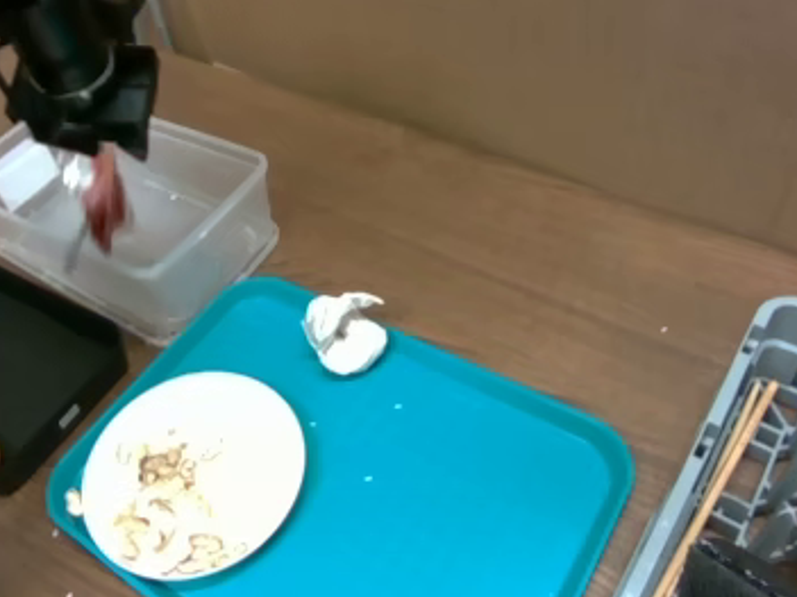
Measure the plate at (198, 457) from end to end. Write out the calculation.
Actual span ≈ 18.7 cm
Edge pixels: (85, 476), (303, 476)
Span in pixels = 303 - 85 = 218 px
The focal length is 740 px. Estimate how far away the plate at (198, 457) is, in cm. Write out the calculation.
Depth = focal length · actual span / span in pixels = 740 · 18.7 / 218 = 63.5 cm
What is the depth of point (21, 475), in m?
0.64
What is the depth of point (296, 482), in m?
0.59
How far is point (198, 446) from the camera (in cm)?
62.8
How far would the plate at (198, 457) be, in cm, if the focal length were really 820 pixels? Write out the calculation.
Depth = focal length · actual span / span in pixels = 820 · 18.7 / 218 = 70.3 cm
